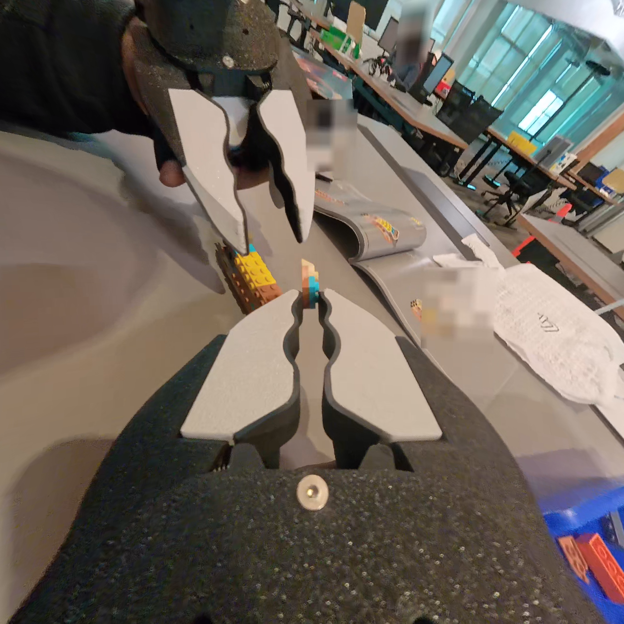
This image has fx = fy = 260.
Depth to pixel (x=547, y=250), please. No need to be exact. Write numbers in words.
One hundred forty-one centimetres.
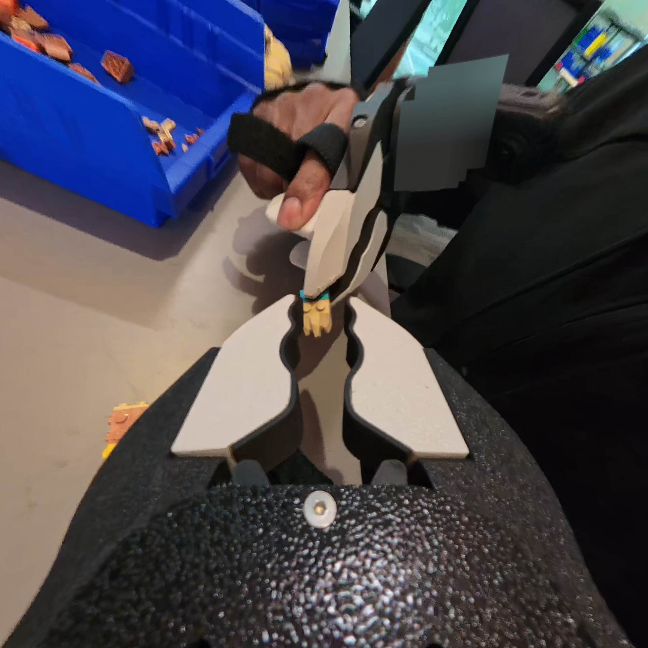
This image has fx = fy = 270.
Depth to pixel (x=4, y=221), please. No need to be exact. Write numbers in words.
Nineteen centimetres.
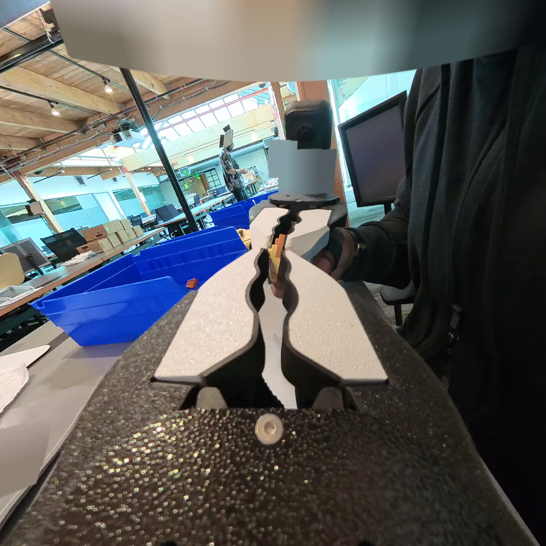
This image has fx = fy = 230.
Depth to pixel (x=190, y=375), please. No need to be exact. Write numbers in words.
Six centimetres.
